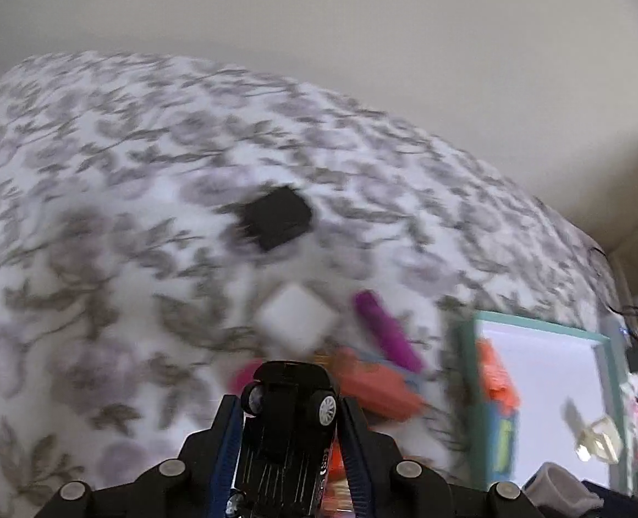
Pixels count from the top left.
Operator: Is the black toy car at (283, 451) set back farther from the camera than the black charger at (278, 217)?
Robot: No.
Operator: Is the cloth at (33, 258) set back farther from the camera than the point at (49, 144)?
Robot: No.
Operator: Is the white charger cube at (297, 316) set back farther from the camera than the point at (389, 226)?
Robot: No.
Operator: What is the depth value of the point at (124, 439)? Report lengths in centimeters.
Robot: The camera is 16.2 cm from the point at (124, 439).
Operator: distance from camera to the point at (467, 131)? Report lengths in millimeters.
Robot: 487 mm, roughly.
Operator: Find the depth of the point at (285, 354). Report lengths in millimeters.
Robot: 229 mm, roughly.
